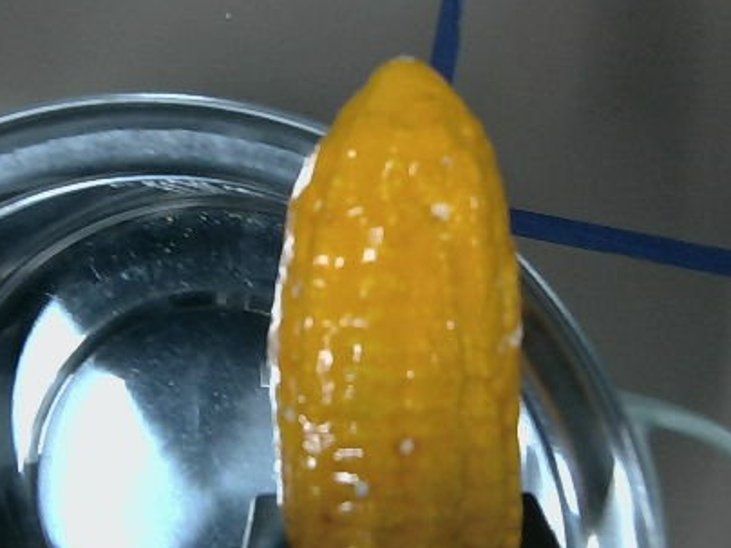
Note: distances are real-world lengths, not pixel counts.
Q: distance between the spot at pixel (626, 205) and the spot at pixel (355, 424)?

22 cm

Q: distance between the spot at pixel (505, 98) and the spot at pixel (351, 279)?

21 cm

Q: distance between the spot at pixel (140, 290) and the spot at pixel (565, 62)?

18 cm

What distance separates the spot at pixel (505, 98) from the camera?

32 cm

